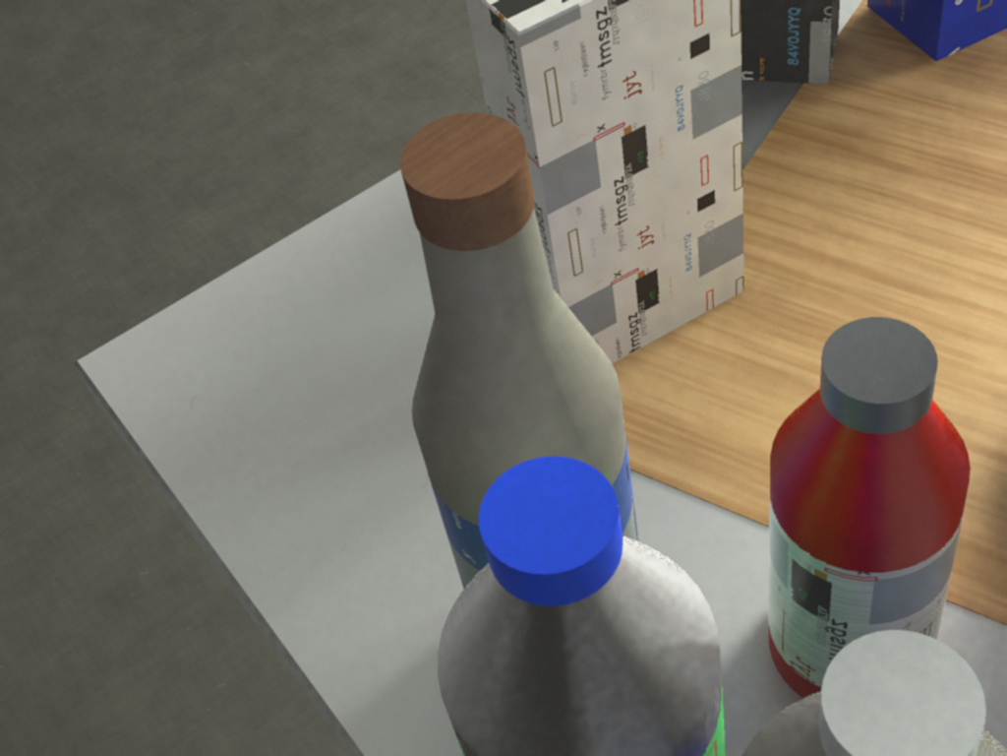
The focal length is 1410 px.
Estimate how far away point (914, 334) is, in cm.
37.8
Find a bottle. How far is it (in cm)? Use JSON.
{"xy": [577, 631], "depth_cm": 31.0}
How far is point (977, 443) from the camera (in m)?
0.54
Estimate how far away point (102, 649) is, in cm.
131.3
